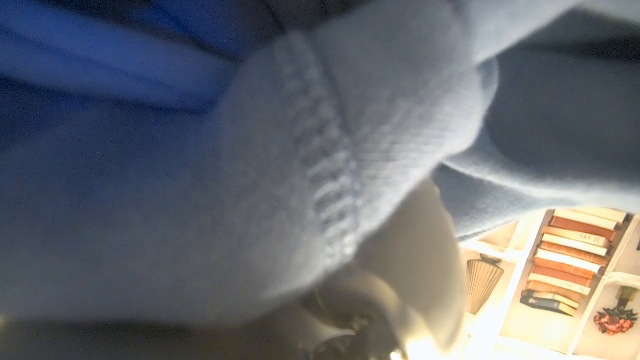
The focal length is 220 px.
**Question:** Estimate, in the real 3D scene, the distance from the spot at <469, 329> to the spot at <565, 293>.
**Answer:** 0.22 m

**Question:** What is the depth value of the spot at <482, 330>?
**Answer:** 0.51 m

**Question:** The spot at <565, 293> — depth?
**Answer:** 0.49 m

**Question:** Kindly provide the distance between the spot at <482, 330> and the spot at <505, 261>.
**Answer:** 0.16 m

